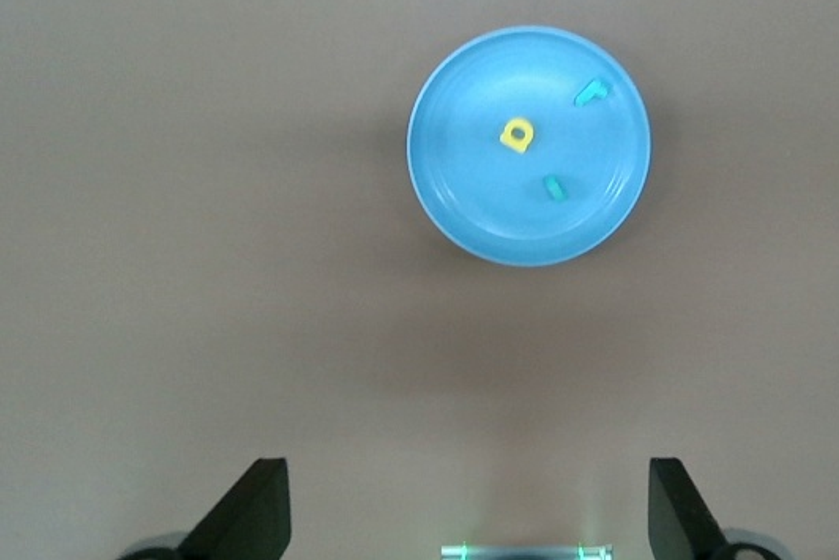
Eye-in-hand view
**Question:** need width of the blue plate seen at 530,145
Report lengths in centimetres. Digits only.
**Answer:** 19.6

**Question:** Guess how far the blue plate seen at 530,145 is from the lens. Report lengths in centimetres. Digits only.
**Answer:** 51.4

